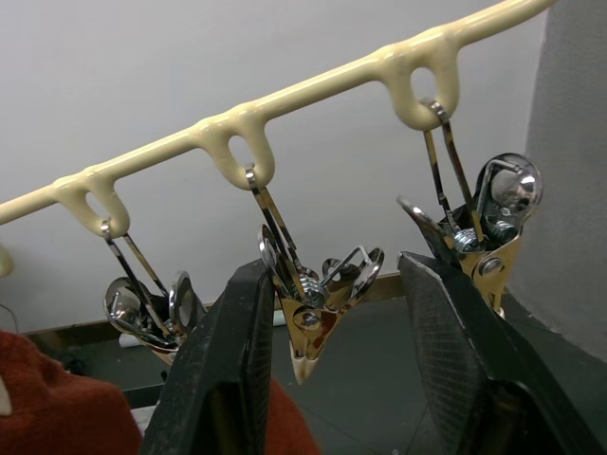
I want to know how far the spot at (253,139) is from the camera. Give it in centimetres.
9.8 cm.
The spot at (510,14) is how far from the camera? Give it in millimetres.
87 mm.
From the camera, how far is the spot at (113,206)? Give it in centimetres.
12.1 cm.
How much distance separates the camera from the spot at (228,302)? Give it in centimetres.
7.6 cm.
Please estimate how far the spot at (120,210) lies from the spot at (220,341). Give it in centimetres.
7.7 cm.
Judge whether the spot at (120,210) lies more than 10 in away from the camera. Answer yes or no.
No.
